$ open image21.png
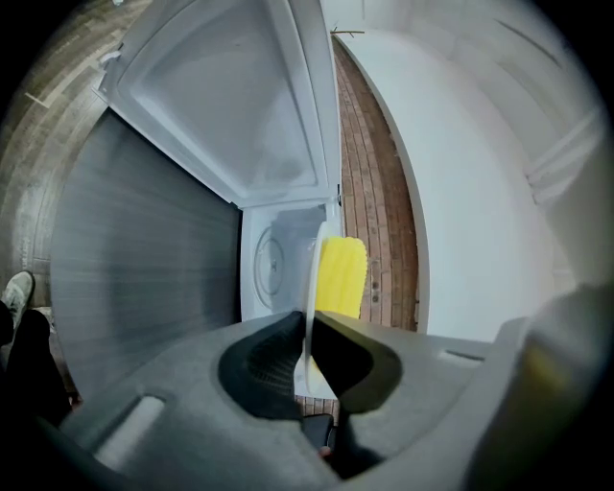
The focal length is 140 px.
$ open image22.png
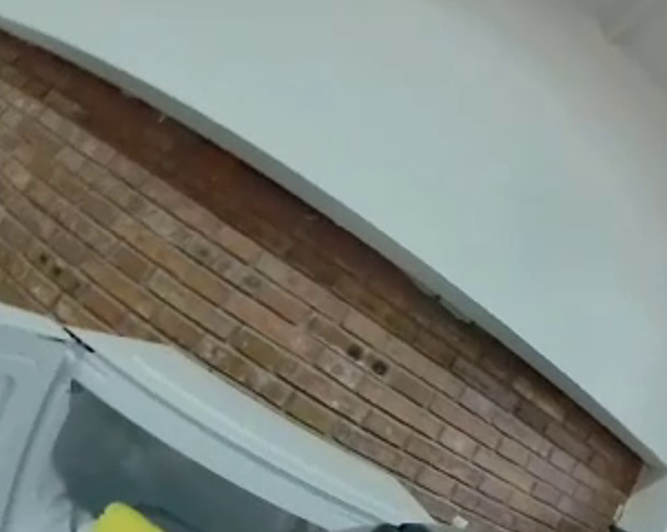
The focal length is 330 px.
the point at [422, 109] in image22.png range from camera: 82.5 centimeters
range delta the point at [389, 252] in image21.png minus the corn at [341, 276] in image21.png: 56.5 centimeters
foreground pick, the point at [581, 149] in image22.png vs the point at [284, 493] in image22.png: the point at [284, 493] in image22.png
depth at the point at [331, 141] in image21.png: 15.6 centimeters
